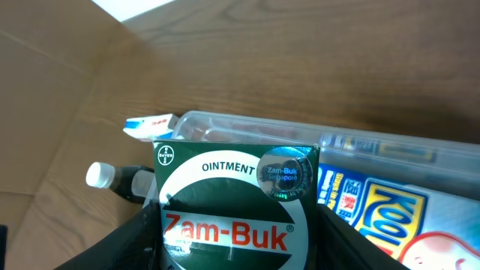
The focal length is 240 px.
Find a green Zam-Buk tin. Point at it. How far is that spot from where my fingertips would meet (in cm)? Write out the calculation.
Where the fingertips would meet: pixel (237, 223), depth ≈ 9.5 cm
Green Zam-Buk tin: pixel (237, 197), depth ≈ 8.1 cm
Forward = object depth - fingertip depth = 8.1 - 9.5 = -1.4 cm
Right of the fingertips ≈ 0.0 cm
Down from the fingertips ≈ -1.4 cm
Distance = √(forward² + right² + down²) = √((-1.4)² + 0.0² + (-1.4)²) = 2.0 cm
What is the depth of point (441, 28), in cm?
23.5
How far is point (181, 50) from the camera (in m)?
0.51
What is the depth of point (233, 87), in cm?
37.5
